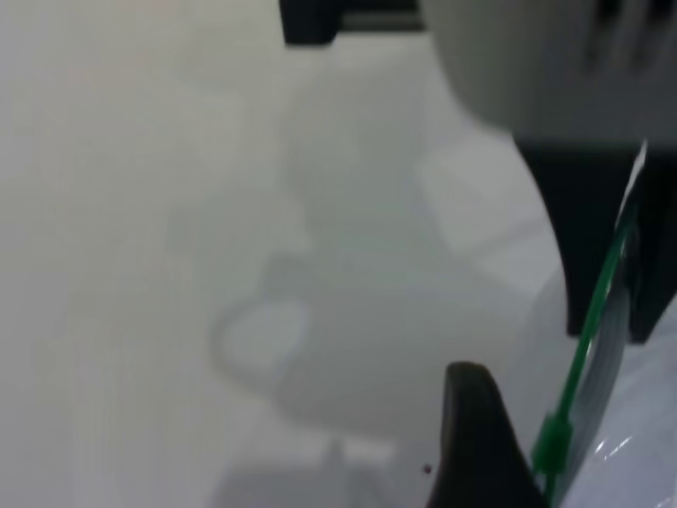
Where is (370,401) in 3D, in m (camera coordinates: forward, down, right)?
(0.314, 0.068, 0.012)

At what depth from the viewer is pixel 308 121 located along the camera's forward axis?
0.36 m

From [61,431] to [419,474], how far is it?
0.17m

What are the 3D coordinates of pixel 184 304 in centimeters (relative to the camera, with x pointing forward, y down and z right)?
(32.2, 2.1, -8.0)

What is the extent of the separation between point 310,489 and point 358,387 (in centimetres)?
5.1

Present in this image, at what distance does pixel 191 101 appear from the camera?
0.36m

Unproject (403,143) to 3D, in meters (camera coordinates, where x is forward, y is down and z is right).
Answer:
(0.365, -0.067, 0.033)

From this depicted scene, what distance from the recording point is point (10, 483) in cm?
29.0

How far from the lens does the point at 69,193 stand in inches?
13.27

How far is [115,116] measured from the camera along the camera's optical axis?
35.4 centimetres

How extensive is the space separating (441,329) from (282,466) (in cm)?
10.1

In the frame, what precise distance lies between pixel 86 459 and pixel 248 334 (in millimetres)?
90

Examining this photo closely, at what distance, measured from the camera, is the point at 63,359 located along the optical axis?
30.9 centimetres

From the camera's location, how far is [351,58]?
1.255 ft

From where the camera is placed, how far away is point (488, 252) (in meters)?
0.34

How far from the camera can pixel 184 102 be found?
36.2cm

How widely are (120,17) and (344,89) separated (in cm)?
13.7

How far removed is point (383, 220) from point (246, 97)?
10.6 cm
